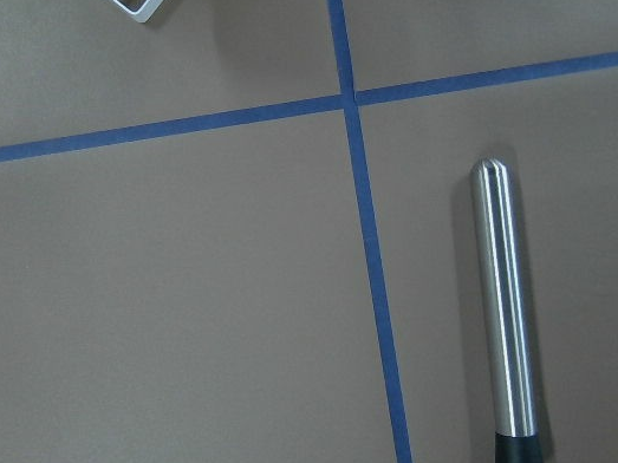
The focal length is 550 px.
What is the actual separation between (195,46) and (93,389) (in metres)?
0.238

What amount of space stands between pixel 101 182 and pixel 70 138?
36mm

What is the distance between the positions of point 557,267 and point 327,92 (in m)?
0.189

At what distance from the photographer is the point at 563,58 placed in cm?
36.0

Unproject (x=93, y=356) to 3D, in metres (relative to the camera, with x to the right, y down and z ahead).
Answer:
(-0.143, 0.083, 0.367)

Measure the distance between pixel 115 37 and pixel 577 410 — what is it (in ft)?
1.287

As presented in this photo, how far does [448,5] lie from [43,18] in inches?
10.60

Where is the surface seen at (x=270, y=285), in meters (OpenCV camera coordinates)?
(-0.026, 0.036, 0.364)

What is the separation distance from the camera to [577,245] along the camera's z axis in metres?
0.357

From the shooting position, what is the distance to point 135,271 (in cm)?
36.7

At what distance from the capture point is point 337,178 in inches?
14.30

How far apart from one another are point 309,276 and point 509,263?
0.420ft

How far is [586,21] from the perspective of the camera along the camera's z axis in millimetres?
359

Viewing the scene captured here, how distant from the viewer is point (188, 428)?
36.4 cm

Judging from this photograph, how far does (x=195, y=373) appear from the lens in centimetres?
36.4

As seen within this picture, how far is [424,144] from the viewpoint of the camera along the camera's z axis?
0.362 meters

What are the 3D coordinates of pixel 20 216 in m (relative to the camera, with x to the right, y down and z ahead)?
(-0.193, -0.010, 0.370)

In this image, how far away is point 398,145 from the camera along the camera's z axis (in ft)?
1.189
